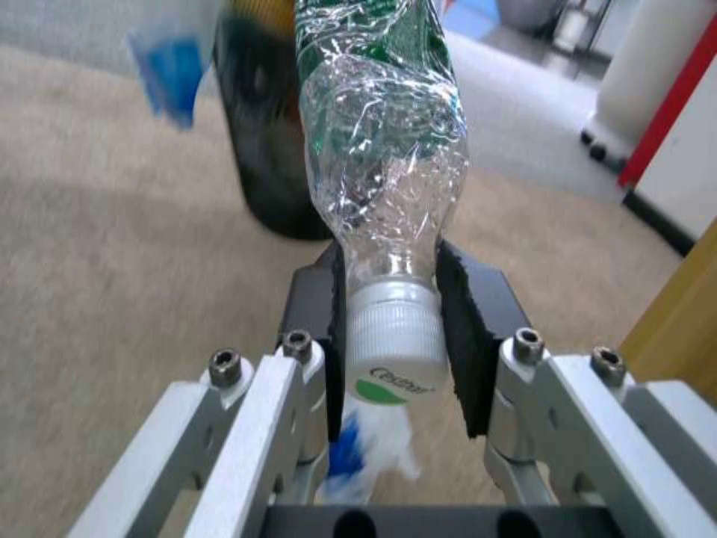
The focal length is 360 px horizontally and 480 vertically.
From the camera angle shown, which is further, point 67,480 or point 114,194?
point 114,194

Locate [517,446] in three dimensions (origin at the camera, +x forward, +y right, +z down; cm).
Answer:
(8.2, 3.6, 3.1)

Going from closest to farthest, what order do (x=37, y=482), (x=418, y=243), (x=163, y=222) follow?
1. (x=418, y=243)
2. (x=37, y=482)
3. (x=163, y=222)

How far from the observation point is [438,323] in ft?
0.35

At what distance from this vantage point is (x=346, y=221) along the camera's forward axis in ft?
0.39

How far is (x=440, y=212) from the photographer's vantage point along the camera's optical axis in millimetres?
124

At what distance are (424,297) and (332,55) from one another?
7.5cm

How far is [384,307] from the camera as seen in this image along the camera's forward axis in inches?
4.14

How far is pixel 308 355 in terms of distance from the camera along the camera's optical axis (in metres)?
0.08

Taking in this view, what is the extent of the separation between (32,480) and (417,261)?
1.070 feet

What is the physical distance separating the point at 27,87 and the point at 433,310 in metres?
0.79

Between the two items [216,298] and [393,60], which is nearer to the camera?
[393,60]

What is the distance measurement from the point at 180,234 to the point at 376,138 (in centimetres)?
43.7

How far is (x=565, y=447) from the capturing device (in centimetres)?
6.6

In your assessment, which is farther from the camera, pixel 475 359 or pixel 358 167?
pixel 358 167

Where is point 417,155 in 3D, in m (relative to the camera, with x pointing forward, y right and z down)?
(0.120, 0.019, -0.028)

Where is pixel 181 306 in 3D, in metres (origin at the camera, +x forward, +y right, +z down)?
(0.409, -0.201, 0.033)

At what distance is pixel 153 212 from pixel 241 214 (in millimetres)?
116

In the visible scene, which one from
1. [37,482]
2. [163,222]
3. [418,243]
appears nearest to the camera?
[418,243]

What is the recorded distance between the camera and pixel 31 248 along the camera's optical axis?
39.8 cm

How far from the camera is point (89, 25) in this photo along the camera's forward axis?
2.741 ft

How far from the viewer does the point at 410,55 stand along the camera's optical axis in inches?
5.17

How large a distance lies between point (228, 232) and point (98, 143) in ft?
0.81
